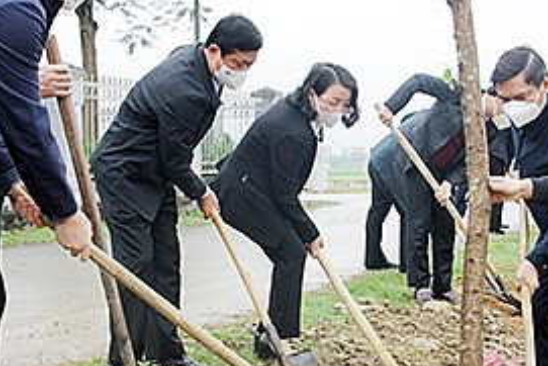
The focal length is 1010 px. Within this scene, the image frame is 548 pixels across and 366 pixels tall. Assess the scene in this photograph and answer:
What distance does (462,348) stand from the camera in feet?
11.4

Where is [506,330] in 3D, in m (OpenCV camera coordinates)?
(1.71, 1.08, 7.35)

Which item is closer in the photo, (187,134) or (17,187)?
(17,187)

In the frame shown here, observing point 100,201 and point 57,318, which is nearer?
point 100,201

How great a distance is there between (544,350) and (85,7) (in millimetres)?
17713

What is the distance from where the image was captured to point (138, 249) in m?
4.72

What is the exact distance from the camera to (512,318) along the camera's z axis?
7.87 m

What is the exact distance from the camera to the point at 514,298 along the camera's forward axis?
8.15 meters

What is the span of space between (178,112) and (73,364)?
1.63 meters

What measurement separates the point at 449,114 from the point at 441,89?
356 mm

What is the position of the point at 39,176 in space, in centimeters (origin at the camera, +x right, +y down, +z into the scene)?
(-67, -2, 295)

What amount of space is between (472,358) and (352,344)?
2.59m

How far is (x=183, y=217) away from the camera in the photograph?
51.5 feet

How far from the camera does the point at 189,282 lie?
29.2ft

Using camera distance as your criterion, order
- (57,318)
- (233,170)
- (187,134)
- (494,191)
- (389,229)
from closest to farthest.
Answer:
(494,191), (187,134), (233,170), (57,318), (389,229)

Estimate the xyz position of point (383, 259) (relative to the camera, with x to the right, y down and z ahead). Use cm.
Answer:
(108, 76, 997)

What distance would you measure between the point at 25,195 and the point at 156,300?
0.75 meters

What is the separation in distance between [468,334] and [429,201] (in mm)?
4299

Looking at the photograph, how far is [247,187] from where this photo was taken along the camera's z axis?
5352 millimetres

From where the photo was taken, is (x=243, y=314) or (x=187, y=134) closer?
(x=187, y=134)

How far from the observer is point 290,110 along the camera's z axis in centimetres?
524

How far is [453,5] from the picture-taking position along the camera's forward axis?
3.36 meters

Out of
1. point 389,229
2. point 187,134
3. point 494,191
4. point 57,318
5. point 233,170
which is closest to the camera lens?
point 494,191
